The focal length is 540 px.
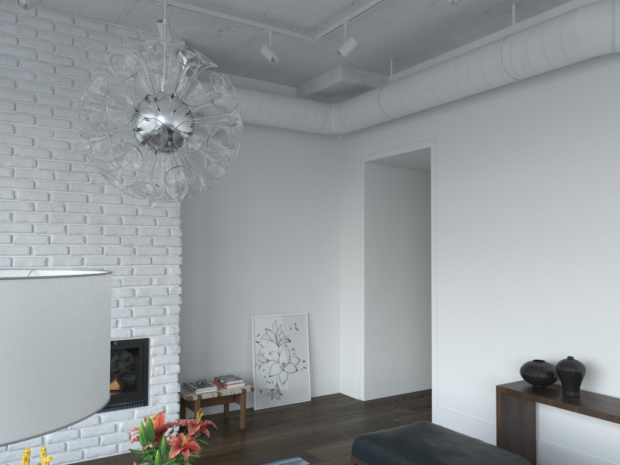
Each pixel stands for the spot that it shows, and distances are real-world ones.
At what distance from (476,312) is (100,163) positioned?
3.26 m

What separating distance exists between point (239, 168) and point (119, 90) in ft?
4.79

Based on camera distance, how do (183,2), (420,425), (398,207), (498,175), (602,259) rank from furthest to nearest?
(398,207), (498,175), (183,2), (602,259), (420,425)

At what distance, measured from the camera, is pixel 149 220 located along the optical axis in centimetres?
414

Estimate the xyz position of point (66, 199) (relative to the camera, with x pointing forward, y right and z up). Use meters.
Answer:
(3.83, -1.73, 0.24)

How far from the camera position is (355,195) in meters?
5.64

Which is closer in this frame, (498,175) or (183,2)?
(183,2)

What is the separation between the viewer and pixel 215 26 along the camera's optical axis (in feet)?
13.4

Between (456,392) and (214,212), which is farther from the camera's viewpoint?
(214,212)

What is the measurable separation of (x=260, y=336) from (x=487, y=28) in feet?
11.0

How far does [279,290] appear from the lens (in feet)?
17.8

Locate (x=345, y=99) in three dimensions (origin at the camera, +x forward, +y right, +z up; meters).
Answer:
(5.55, 0.37, 1.37)

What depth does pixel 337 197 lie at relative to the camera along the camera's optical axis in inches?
230

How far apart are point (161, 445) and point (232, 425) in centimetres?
309

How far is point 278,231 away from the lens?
5432 millimetres

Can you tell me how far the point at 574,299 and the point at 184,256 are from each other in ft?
10.5

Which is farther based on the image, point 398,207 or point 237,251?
point 398,207

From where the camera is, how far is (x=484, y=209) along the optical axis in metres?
4.23

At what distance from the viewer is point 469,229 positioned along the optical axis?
4.35m

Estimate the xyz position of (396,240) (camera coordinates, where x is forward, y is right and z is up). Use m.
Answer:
(5.75, 0.93, -0.09)

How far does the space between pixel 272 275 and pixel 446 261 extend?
1752mm

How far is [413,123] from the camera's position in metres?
4.93

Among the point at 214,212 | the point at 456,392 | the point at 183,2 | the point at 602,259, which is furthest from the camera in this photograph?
the point at 214,212
